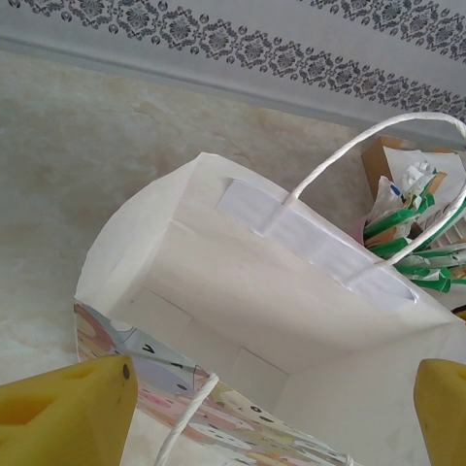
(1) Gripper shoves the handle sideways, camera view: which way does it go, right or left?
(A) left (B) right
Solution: (B)
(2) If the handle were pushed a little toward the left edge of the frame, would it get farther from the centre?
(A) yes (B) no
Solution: (B)
